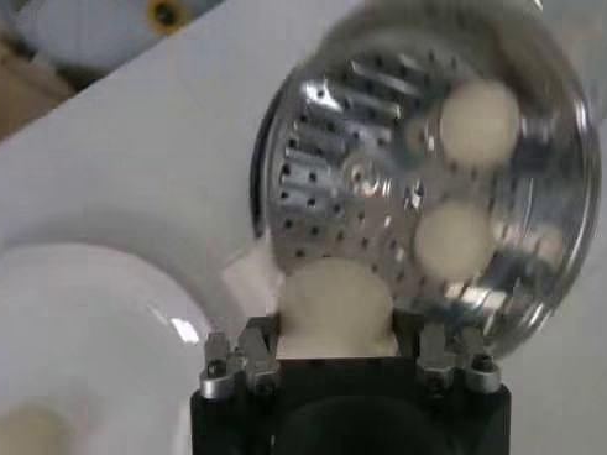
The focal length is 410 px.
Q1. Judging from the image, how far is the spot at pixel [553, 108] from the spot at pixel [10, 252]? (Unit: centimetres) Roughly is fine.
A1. 54 cm

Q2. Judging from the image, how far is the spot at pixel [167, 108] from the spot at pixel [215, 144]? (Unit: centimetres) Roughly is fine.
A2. 6 cm

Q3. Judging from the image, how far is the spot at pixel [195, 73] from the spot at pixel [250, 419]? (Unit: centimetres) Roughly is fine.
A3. 43 cm

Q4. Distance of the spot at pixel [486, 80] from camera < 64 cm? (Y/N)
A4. Y

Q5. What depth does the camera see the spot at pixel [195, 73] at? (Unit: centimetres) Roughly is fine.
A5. 47 cm

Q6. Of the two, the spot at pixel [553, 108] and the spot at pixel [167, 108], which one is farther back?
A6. the spot at pixel [167, 108]

